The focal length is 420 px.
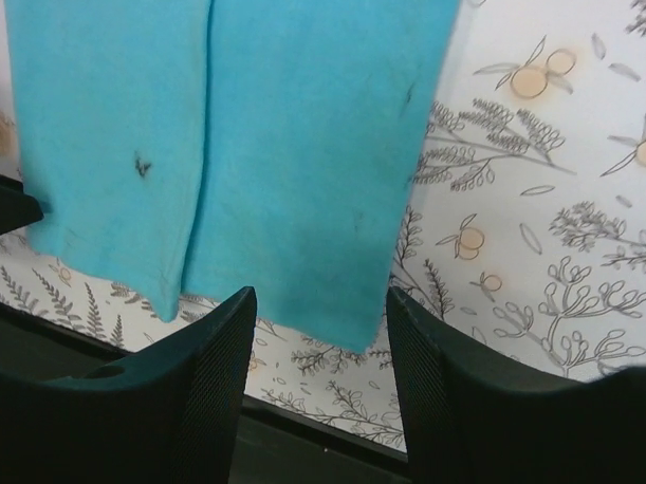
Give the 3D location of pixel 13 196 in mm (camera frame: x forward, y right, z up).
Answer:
(207, -156, 23)

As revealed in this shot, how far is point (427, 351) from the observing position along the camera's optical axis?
9.0 centimetres

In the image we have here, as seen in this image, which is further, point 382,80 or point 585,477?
point 382,80

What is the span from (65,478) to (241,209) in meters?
0.154

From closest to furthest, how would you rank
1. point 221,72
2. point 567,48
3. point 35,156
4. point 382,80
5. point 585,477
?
point 585,477, point 567,48, point 382,80, point 221,72, point 35,156

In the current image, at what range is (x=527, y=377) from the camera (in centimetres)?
7.1

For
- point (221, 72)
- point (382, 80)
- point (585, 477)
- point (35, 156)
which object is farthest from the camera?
point (35, 156)

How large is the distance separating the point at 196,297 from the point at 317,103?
12.0cm

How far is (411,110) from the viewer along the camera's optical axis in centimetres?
16.0

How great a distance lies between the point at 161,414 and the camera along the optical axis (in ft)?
0.210

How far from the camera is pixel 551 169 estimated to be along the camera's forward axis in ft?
0.490

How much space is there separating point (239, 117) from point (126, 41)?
68 mm

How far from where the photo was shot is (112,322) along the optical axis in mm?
249

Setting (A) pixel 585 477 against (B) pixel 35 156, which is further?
(B) pixel 35 156

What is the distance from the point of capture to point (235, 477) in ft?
0.813

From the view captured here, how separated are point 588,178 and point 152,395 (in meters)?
0.154

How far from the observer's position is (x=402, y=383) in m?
0.117

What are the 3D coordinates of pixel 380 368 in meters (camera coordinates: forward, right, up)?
(0.196, 0.027, -0.060)

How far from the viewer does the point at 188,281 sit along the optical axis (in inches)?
8.40

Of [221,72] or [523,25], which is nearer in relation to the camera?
[523,25]

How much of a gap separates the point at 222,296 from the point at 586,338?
163 millimetres

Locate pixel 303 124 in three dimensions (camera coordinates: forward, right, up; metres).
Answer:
(0.175, -0.008, 0.049)

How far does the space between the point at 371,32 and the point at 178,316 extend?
0.564 ft
